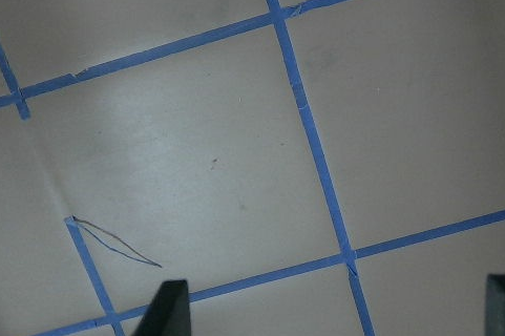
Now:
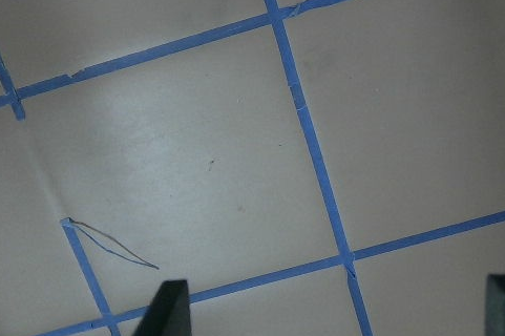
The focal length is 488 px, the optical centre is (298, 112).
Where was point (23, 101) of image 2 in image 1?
[28, 100]
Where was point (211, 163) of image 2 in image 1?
[214, 162]
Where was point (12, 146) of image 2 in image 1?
[16, 145]
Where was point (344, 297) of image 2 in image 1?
[346, 296]
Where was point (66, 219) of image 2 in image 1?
[70, 218]
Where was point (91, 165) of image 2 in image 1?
[95, 164]
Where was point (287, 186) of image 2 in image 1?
[289, 185]
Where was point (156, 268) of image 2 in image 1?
[159, 266]
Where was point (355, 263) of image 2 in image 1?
[357, 261]
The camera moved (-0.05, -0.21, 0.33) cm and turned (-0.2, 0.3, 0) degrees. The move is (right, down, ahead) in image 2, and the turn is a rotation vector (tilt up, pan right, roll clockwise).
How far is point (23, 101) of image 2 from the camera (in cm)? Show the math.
Same point in image 1: (28, 100)
Lens distortion: small
Without the rotation = (28, 100) rotated by (0.2, -0.3, 0) degrees = (25, 98)
Disparity in y = 98 − 101 = -3 px, too small to triangulate
Depth by eye ≈ 43.7 cm
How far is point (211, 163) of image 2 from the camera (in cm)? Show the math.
Same point in image 1: (214, 162)
Lens distortion: small
Without the rotation = (214, 162) rotated by (0.2, -0.3, 0) degrees = (211, 160)
Disparity in y = 160 − 163 = -3 px, too small to triangulate
Depth by eye ≈ 45.2 cm
